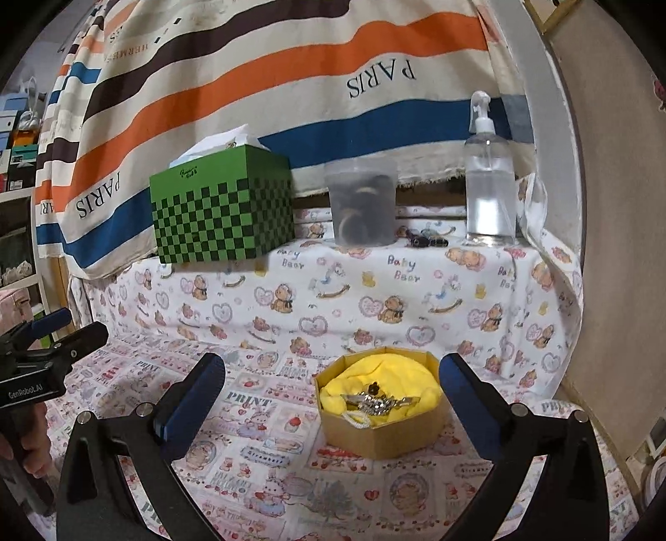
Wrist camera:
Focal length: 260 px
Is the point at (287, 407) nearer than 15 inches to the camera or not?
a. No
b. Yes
b

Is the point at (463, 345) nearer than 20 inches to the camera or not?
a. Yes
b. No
a

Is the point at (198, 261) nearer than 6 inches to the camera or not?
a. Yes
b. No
b

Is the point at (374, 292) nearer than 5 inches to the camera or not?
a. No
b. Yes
a

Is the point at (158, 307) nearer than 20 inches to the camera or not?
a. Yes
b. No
a

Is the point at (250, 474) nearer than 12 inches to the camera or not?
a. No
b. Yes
b

